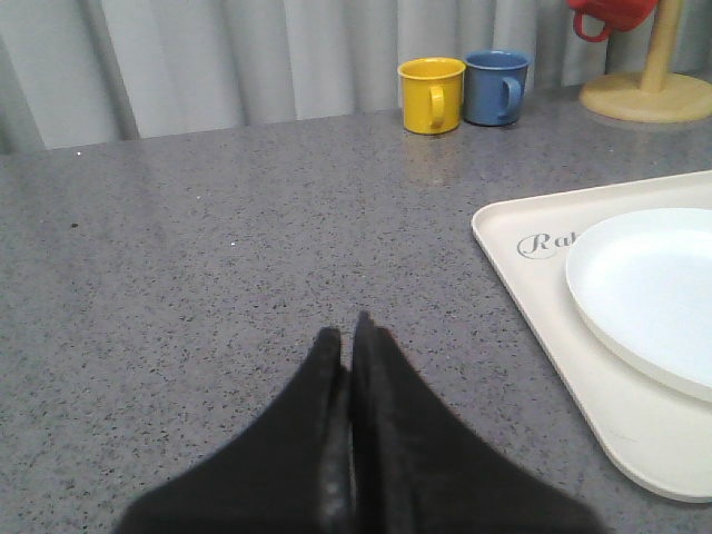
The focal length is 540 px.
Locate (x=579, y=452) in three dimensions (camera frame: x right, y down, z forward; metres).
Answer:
(0.111, 0.105, 0.276)

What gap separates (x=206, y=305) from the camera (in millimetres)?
398

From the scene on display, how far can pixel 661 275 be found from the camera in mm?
378

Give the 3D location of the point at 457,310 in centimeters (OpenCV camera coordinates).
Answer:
(6.9, 4.7, 37.1)

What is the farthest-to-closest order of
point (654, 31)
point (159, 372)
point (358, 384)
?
point (654, 31), point (159, 372), point (358, 384)

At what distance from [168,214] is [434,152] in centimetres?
28.0

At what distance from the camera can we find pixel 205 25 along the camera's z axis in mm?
629

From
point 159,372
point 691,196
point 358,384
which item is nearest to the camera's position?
point 358,384

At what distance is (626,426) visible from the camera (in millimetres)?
284

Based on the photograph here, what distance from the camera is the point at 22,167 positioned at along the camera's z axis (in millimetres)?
641

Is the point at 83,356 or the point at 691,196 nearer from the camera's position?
the point at 83,356

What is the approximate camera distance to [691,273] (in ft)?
1.236

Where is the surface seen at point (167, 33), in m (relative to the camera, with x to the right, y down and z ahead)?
(-0.217, -0.238, 0.629)

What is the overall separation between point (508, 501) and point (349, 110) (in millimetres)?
680

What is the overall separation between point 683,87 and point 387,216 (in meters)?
0.434

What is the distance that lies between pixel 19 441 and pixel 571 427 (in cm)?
30.3

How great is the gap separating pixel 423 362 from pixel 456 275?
0.091m

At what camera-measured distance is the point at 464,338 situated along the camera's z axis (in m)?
0.348

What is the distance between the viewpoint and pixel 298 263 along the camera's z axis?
1.423 feet

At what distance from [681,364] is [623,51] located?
54.2 centimetres

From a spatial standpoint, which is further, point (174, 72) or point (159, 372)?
point (174, 72)

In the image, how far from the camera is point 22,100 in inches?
25.96

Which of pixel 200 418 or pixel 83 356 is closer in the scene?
pixel 200 418
